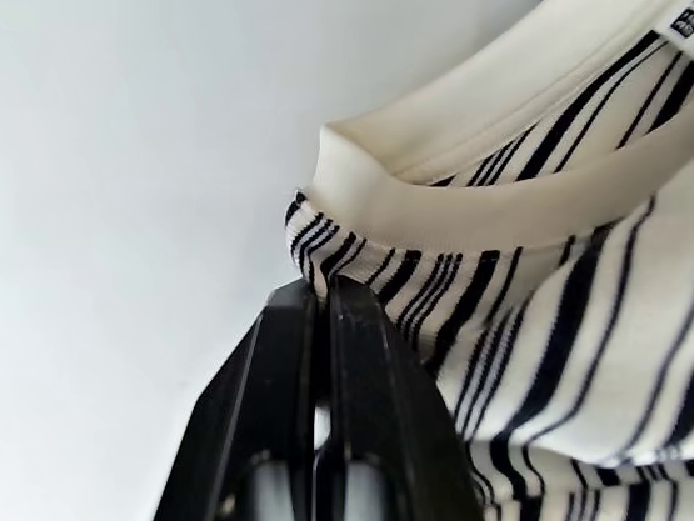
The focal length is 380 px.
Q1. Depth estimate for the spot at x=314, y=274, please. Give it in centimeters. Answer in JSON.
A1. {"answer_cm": 9.3}

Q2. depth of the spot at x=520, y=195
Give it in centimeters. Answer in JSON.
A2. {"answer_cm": 10.4}

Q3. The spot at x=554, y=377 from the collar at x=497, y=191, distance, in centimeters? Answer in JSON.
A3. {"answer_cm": 5.3}

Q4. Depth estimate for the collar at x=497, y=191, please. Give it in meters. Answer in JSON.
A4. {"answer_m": 0.105}

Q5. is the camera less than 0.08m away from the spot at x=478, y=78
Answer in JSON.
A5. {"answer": false}

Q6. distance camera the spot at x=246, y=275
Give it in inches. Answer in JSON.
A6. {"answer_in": 4.0}

